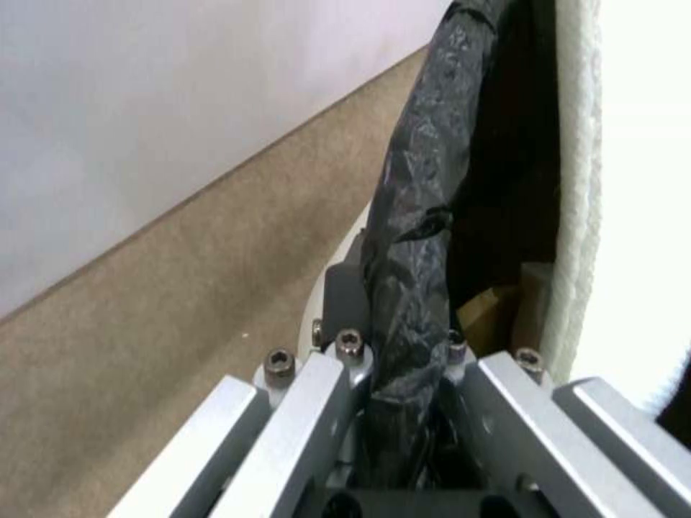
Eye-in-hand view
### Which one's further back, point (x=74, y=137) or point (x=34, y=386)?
point (x=34, y=386)

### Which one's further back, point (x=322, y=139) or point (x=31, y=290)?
point (x=322, y=139)

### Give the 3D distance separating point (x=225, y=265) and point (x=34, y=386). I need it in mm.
183

